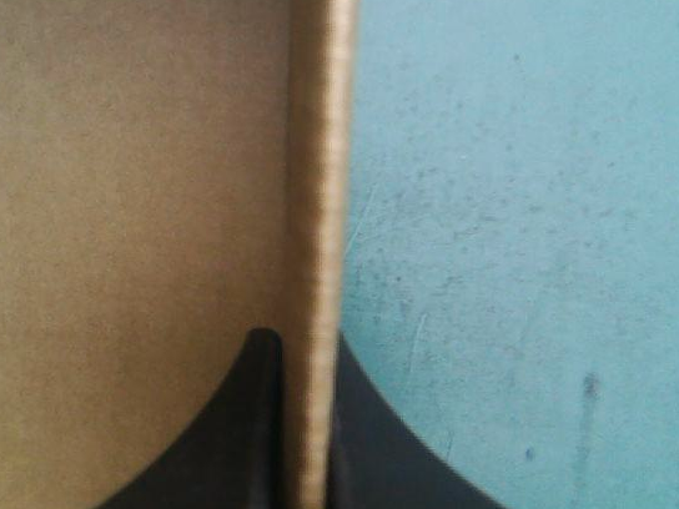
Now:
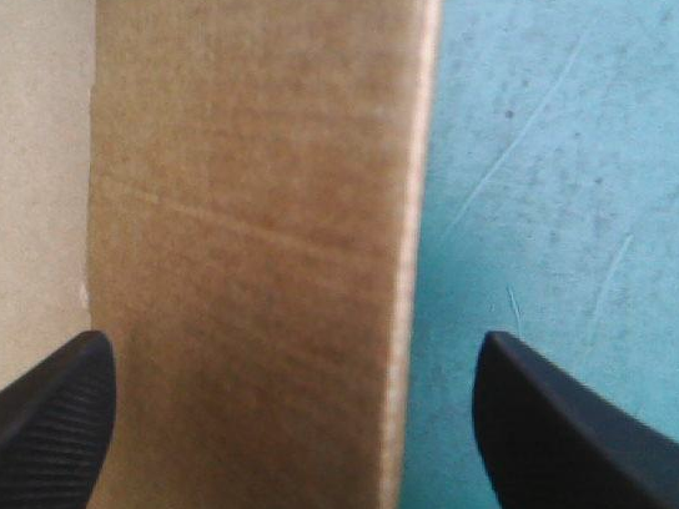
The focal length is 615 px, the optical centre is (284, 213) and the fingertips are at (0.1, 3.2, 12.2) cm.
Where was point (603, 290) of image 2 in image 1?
[414, 353]
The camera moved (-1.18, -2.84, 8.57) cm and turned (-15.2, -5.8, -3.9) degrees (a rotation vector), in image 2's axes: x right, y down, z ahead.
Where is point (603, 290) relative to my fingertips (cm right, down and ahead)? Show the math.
Match in image 1: (414, 353)
Lens distortion: small
With the camera's turn undone = (414, 353) rotated by (15.2, 5.8, 3.9) degrees = (472, 200)
Shift in x = 472 − 603 = -131 px
Pixels from centre = 472 − 284 = 188 px
Depth = (focal length × move right − pixels from centre × move ahead) / shift = (615 × (-1.18) − 188 × 8.57) / (-131) = (-725.7 − 1611.16) / (-131) = -2336.86 / (-131) = 17.8 cm
Right of the camera = (x − centre x) × depth / focal length = (603 − 284) × 17.8 / 615 = 9.2 cm
Down from the camera = (y − centre y) × depth / focal length = (290 − 213) × 17.8 / 615 = 2.2 cm
From the fingertips = (right, down, depth) − fingertips = (9.2, 2.2, 17.8) − (0.1, 3.2, 12.2) = (9.1, -1.0, 5.6) cm
Between the fingers? no
